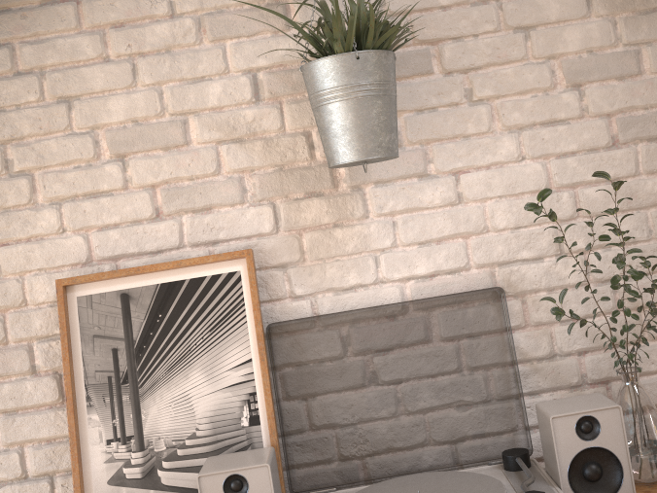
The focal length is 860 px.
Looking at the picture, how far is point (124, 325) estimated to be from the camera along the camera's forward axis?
1.81 m

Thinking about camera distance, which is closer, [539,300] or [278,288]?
[539,300]

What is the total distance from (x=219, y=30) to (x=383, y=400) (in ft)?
2.84

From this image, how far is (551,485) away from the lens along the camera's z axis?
63.8 inches

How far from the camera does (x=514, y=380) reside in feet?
6.02

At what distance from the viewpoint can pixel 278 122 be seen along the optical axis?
1.85m

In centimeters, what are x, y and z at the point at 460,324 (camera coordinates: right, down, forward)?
(28, 17, 185)

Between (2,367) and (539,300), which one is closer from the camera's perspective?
(539,300)

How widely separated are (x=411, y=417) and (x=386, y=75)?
72cm

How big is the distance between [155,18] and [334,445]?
988 millimetres

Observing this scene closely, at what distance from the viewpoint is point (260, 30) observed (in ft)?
6.06

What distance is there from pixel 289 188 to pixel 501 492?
0.75m

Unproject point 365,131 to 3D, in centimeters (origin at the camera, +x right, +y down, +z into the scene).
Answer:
(7, -22, 160)

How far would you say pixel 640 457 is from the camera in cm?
167

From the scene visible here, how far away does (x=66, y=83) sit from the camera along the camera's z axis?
1855 millimetres

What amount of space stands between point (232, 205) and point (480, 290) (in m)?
0.56

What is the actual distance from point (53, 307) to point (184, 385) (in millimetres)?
338

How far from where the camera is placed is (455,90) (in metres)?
1.85

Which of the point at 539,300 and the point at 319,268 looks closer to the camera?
the point at 539,300

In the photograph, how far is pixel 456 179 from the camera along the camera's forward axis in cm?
185

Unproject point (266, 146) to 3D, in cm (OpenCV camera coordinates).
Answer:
(-13, -22, 185)
